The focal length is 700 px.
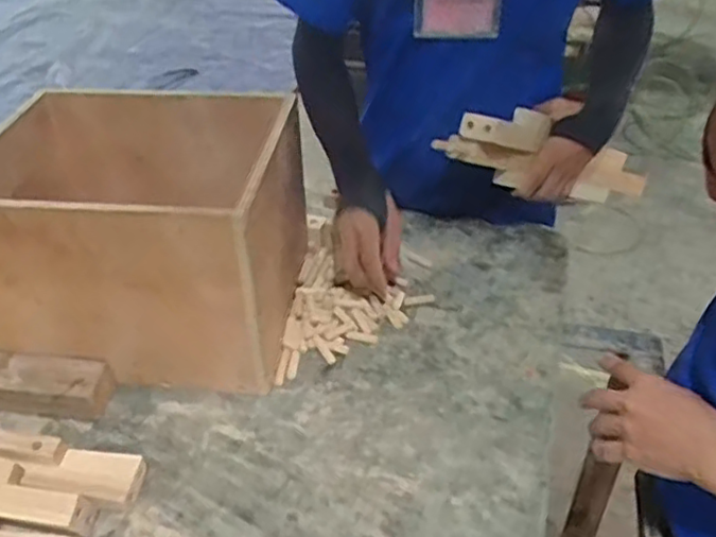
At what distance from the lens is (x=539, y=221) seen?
3.253ft

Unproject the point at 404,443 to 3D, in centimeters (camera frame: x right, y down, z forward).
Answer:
(4.7, 17.6, 70.7)

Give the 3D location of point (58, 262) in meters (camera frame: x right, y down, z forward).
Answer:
(-0.289, -0.006, 0.662)

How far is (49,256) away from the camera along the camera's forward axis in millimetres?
657

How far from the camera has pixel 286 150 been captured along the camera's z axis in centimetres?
78.9

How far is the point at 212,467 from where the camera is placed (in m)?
0.68

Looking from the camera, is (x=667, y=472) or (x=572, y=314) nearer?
(x=667, y=472)

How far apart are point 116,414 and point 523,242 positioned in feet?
1.88

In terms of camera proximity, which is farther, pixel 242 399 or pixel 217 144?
pixel 217 144

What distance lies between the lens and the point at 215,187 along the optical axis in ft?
2.86

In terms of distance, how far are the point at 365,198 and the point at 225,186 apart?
0.582 feet

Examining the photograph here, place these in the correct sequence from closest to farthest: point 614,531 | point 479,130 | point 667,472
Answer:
point 667,472
point 479,130
point 614,531

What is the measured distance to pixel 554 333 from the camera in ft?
2.78

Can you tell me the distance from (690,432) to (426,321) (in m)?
0.36

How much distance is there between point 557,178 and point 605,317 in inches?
47.08

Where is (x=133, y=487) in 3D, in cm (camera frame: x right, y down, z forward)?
(-21.6, 21.0, 66.0)

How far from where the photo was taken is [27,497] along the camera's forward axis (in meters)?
0.61

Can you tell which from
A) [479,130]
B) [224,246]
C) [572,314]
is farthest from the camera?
[572,314]

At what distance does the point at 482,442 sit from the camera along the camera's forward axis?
70.7cm

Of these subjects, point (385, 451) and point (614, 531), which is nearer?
point (385, 451)

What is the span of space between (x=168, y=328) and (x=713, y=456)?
0.49m

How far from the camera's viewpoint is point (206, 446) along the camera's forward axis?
2.310ft

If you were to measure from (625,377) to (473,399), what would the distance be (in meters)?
0.18
